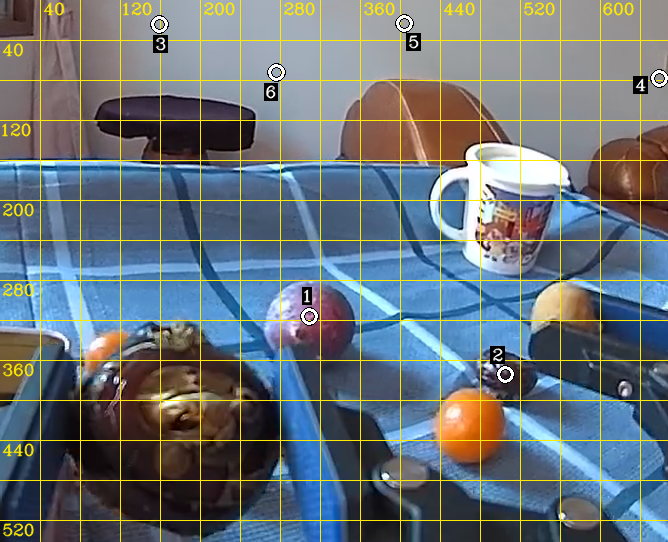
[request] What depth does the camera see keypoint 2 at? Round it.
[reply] 34 centimetres
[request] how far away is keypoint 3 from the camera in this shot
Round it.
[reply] 239 centimetres
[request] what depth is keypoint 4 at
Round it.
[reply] 258 centimetres
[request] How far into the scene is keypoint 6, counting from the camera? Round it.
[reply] 250 centimetres
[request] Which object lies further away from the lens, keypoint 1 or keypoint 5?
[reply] keypoint 5
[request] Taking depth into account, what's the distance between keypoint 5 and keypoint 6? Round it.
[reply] 61 centimetres
